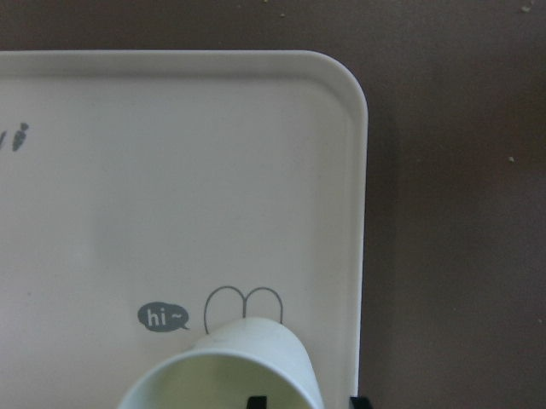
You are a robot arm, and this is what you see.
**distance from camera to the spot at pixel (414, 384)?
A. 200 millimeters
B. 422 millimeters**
A. 200 millimeters

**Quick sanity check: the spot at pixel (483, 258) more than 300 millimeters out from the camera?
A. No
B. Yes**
A. No

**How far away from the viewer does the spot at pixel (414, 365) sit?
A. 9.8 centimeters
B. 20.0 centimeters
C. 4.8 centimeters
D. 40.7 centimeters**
B. 20.0 centimeters

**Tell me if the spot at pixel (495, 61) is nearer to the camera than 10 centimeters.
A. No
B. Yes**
A. No

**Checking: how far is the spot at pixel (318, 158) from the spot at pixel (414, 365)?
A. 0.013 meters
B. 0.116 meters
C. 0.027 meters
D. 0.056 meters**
B. 0.116 meters

